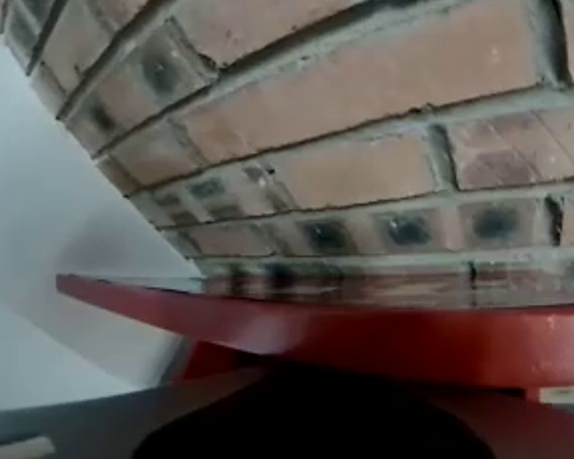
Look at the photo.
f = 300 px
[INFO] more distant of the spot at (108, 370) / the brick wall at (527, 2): The spot at (108, 370)
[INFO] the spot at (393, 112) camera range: 14.8 cm
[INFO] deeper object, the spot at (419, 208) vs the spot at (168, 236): The spot at (168, 236)
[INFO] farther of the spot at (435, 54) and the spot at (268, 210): The spot at (268, 210)
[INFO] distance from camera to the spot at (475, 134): 13.6 cm
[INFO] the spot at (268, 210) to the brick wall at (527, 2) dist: 22.8 cm
